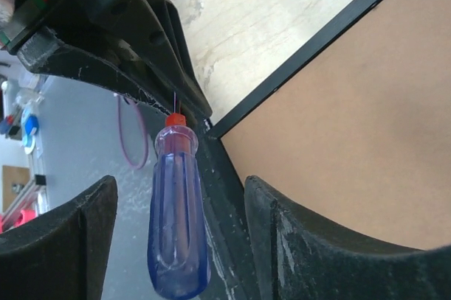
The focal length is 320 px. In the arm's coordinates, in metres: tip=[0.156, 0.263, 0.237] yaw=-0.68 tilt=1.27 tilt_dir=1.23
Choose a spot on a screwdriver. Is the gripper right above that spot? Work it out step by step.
Screwdriver: at (179, 270)
Spot straight below the gripper: (350, 200)
Gap right in the image ≈ 0.029 m (measured parallel to the ground, though from here the point appears left of the landing spot)
Gap up in the image ≈ -0.034 m
Image right, in the arm's axes = (cos(yaw), sin(yaw)) = (cos(-0.68), sin(-0.68)) = (0.778, -0.629)
Image up, in the arm's axes = (-sin(yaw), cos(yaw)) = (0.629, 0.778)
Move = gap right × image right + gap up × image up = 0.029 × (0.778, -0.629) + (-0.034) × (0.629, 0.778) = (0.001, -0.045) m
Goal = tip + move = (0.156, 0.263) + (0.001, -0.045) = (0.157, 0.218) m
Distance to move = √(0.001² + (-0.045)²) = 0.045 m
Lined up (within 0.02 m)? 0.045 ≥ 0.02, so no
